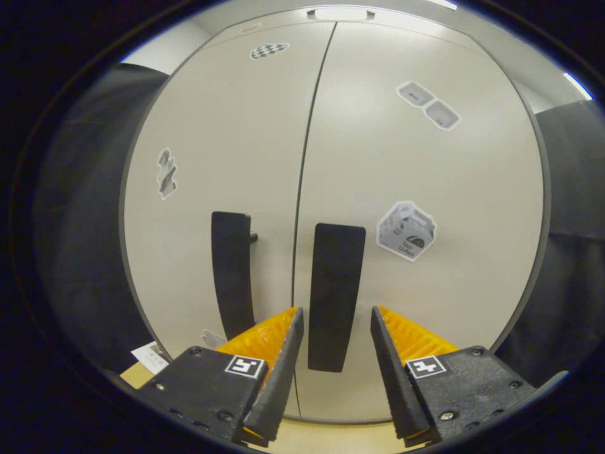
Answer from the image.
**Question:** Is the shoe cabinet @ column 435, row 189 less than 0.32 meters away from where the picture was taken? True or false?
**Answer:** True.

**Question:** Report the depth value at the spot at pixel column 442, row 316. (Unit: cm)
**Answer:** 13.8 centimeters, roughly.

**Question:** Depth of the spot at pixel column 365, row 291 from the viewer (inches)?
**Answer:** Roughly 5.9 inches from the viewpoint.

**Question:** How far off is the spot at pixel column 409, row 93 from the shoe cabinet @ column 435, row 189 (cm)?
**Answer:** 10.7 centimeters or so.

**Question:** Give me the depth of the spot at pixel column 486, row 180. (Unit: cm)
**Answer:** Roughly 11.7 centimeters.

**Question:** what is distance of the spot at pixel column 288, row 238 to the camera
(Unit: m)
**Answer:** It's about 0.161 meters away.

